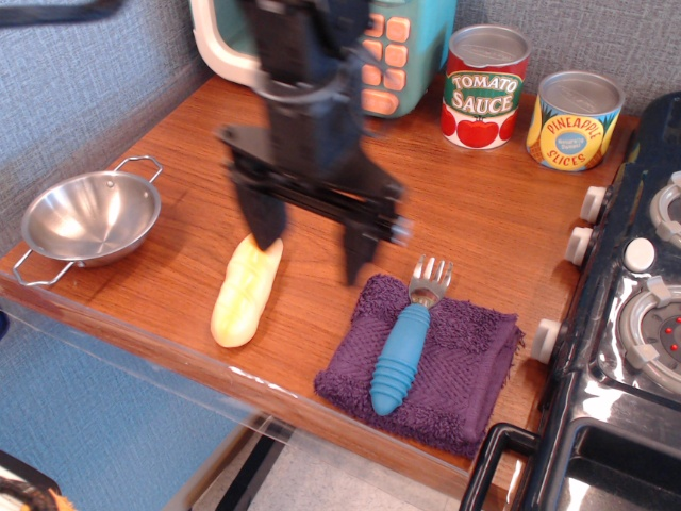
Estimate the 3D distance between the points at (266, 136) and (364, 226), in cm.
7.0
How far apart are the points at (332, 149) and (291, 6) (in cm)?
6.9
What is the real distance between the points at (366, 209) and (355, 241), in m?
0.02
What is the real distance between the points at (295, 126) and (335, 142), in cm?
2.2
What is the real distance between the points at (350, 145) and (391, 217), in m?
0.04
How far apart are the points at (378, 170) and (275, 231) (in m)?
0.08
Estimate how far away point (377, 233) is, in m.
0.30
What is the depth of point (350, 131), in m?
0.30
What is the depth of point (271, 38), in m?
0.25
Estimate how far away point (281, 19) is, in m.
0.24
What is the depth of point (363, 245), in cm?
29.8
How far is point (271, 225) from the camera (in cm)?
34.7
